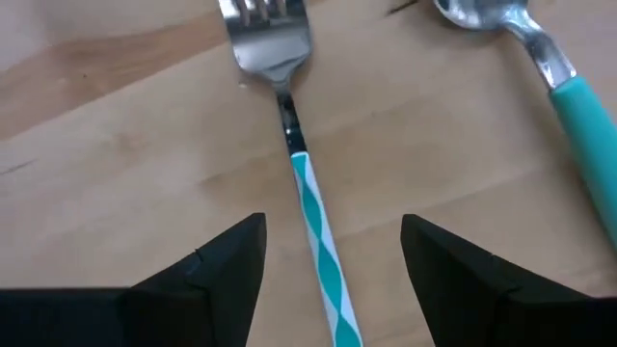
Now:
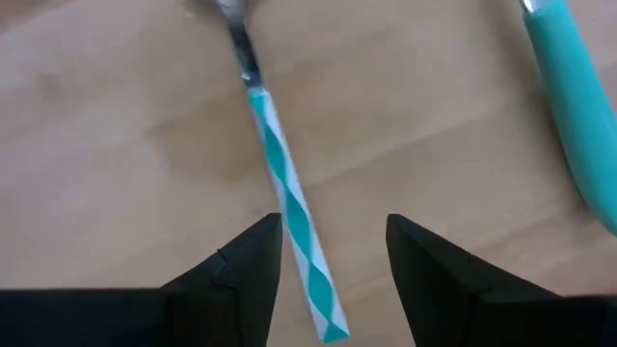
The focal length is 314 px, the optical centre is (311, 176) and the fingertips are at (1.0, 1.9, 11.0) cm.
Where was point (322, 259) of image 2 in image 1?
[350, 308]
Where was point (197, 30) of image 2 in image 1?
[248, 99]
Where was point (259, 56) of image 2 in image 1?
[301, 120]
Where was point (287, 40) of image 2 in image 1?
[327, 107]
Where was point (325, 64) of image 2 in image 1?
[362, 128]
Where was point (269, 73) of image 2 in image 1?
[309, 135]
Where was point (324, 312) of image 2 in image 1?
out of view
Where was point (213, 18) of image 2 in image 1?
[262, 88]
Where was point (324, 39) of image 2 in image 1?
[361, 106]
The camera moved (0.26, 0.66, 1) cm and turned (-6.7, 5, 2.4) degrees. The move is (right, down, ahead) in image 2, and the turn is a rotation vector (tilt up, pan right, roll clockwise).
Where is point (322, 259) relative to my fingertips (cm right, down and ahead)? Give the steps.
In image 1: (350, 308)
Lens distortion: small
With the camera's turn undone = (350, 308) rotated by (6.7, -5, -2.4) degrees = (326, 265)
Parallax in y = 265 − 259 = 6 px, too small to triangulate
Depth by eye ≈ 14.1 cm
Right of the camera = (x − centre x) × depth ÷ focal length = (322 − 311) × 14.1 ÷ 314 = 0.5 cm
Down from the camera = (y − centre y) × depth ÷ focal length = (259 − 176) × 14.1 ÷ 314 = 3.7 cm
From the fingertips = (right, down, depth) − fingertips = (0.5, 3.7, 14.1) − (1.0, 1.9, 11.0) = (-0.5, 1.8, 3.1) cm
Between the fingers? no
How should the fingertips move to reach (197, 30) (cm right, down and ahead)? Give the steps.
In image 1: (248, 99)
Lens distortion: small
With the camera's turn undone = (248, 99) rotated by (6.7, -5, -2.4) degrees = (212, 60)
Parallax in y = 60 − 30 = 30 px
Pixels from centre = 60 − 176 = -116 px
Depth = (focal length × move down − pixels from centre × move ahead) ÷ parallax = (314 × 0.66 − (-116) × 1) ÷ 30 = (207.24 − (-116)) ÷ 30 = 323.24 ÷ 30 = 10.8 cm
Right of the camera = (x − centre x) × depth ÷ focal length = (197 − 311) × 10.8 ÷ 314 = -3.9 cm
Down from the camera = (y − centre y) × depth ÷ focal length = (30 − 176) × 10.8 ÷ 314 = -5.0 cm
From the fingertips = (right, down, depth) − fingertips = (-3.9, -5.0, 10.8) − (1.0, 1.9, 11.0) = (-4.9, -6.9, -0.2) cm
Between the fingers? no
